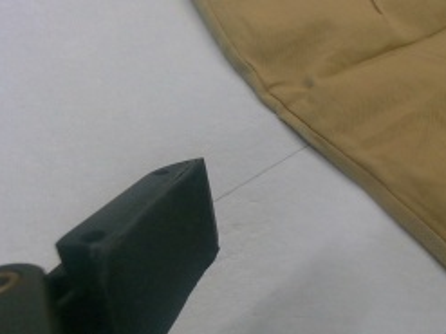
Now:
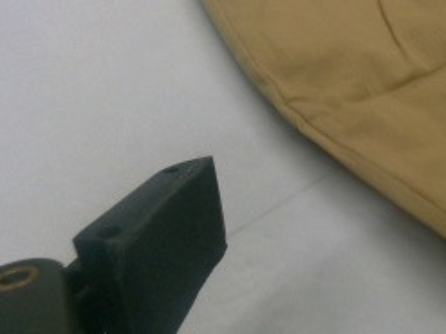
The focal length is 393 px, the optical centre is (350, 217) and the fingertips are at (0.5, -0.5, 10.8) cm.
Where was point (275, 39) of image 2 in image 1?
[253, 23]
